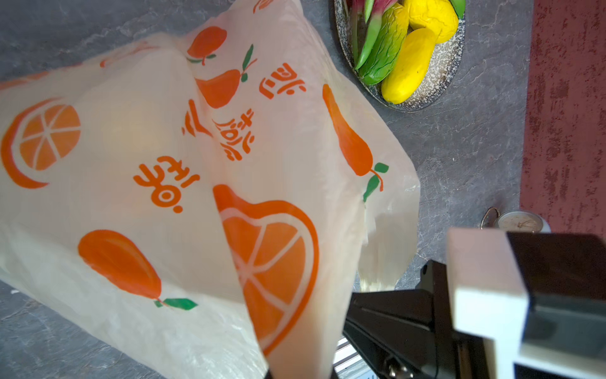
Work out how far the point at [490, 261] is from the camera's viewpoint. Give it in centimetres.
Close to 7.6 centimetres.
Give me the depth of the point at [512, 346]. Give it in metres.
0.074 metres or so.
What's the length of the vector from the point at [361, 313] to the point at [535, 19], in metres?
approx 0.854 metres
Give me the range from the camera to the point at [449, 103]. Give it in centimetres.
42.7 centimetres.
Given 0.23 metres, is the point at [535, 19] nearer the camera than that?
Nope.
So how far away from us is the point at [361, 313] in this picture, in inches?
Depth: 5.7 inches.
